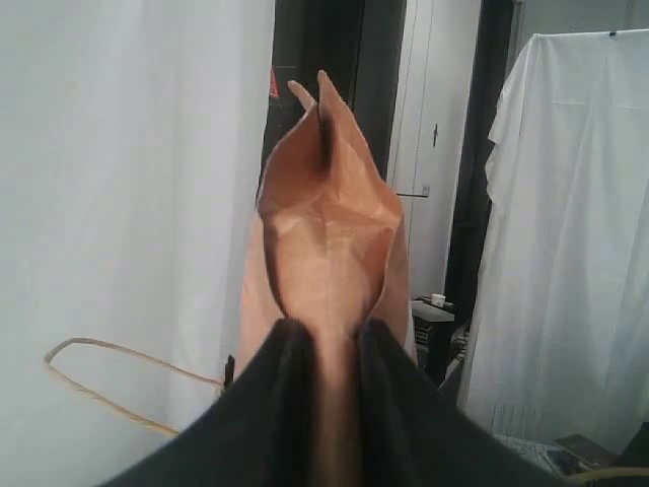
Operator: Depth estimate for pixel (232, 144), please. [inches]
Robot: Approximately 31 in
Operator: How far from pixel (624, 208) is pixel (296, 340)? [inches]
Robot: Approximately 86 in
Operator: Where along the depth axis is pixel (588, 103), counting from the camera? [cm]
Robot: Approximately 201 cm
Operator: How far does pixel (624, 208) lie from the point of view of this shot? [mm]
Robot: Approximately 1938 mm
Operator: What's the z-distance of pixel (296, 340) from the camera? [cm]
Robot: Approximately 10 cm
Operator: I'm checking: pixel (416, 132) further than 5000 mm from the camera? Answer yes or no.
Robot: No
